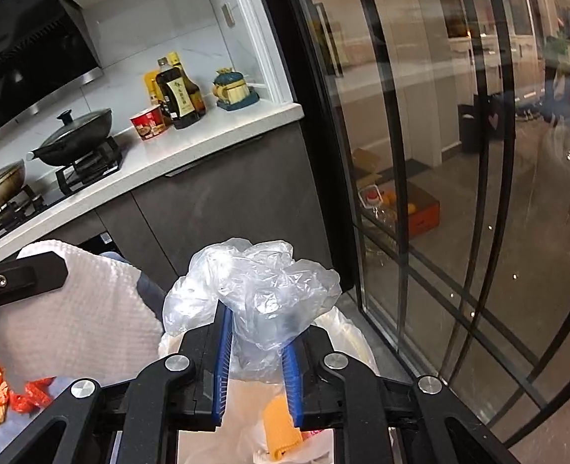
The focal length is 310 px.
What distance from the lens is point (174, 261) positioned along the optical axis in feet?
2.964

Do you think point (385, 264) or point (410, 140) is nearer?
point (410, 140)

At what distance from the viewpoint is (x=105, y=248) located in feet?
2.628

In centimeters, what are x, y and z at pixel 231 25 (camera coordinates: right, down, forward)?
(-17.6, -76.2, 94.6)

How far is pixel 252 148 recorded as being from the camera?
32.81 inches

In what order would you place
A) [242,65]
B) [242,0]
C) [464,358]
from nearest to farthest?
[464,358] → [242,0] → [242,65]

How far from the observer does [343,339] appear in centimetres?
30.5

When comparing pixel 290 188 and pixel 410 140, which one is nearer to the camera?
pixel 410 140

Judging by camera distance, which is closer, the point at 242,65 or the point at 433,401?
the point at 433,401

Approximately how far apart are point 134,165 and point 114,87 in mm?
576

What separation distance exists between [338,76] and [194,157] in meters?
0.419

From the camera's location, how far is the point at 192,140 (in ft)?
2.659

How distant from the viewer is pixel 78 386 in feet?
0.192

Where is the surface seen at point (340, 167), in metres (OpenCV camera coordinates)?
(0.152, -0.174, 0.824)

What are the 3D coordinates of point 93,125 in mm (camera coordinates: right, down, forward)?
(-611, -346, 821)

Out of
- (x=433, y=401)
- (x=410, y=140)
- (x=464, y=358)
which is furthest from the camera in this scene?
(x=464, y=358)

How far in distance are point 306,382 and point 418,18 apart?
0.493m

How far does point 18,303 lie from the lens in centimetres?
10.3

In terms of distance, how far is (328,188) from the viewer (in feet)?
3.136

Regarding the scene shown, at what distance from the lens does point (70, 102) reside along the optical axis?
3.270ft

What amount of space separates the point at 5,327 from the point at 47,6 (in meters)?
1.076

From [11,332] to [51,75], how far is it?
4.159ft

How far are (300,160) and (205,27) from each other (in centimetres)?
77.5
